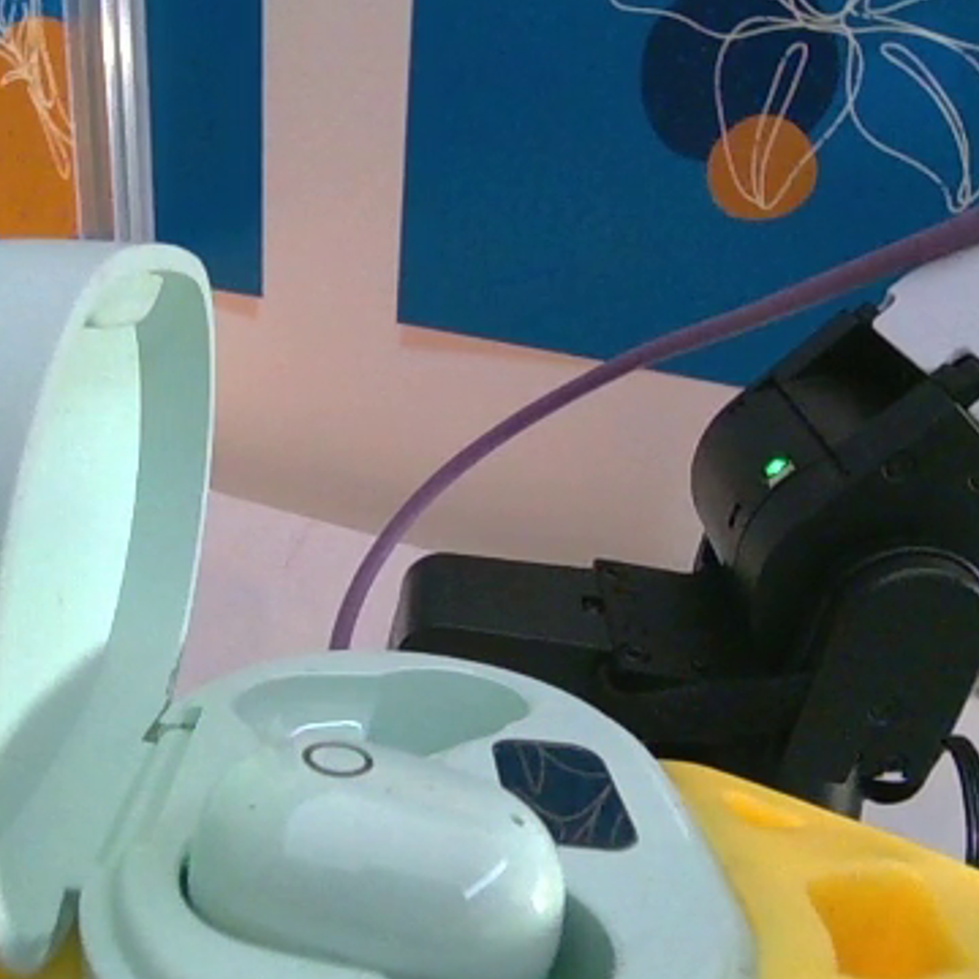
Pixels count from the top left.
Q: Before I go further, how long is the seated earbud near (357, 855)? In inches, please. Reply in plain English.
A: Best guess, 0.8 inches.
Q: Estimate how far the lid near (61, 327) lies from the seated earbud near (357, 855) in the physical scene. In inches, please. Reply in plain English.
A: Around 1.2 inches.
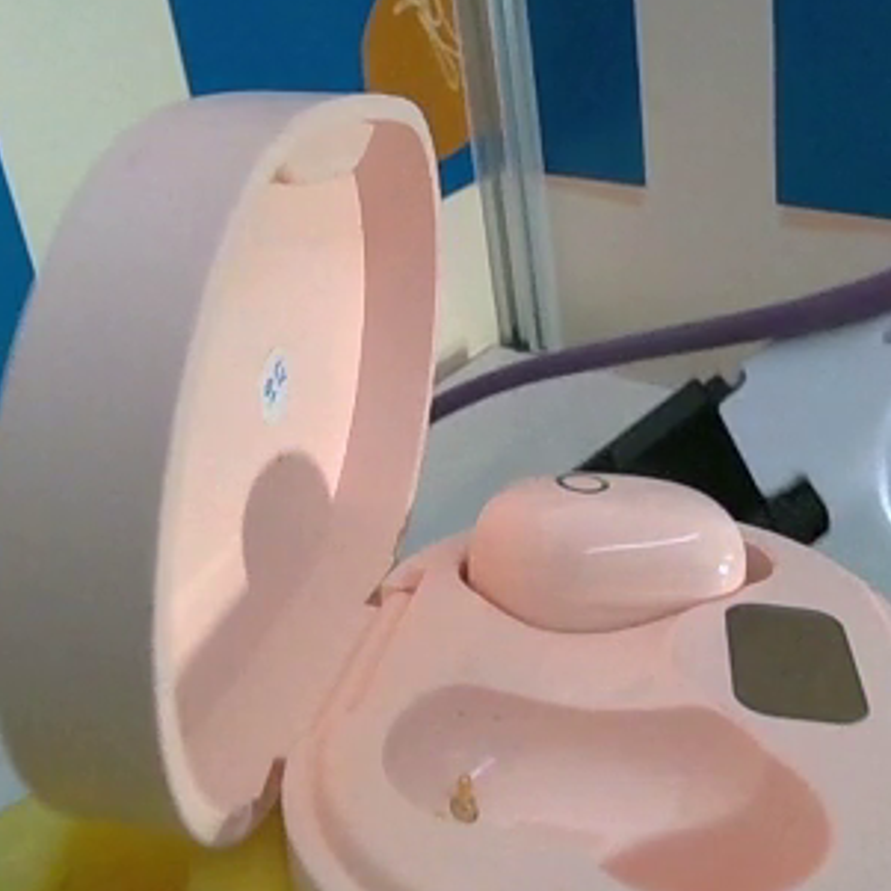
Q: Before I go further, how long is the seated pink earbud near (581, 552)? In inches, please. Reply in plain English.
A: Best guess, 0.8 inches.
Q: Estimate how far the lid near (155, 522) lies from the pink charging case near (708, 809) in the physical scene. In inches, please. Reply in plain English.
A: Around 1.4 inches.
